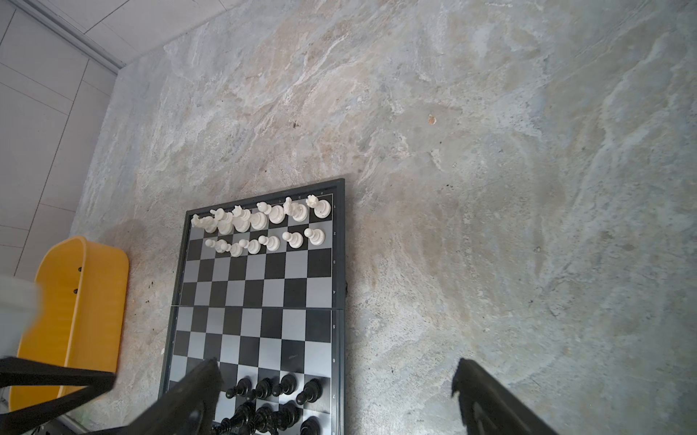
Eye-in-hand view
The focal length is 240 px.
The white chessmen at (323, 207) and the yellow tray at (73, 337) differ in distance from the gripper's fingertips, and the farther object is the yellow tray.
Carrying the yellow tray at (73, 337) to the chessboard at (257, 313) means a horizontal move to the right in the frame.
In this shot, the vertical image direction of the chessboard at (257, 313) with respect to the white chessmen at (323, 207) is down.
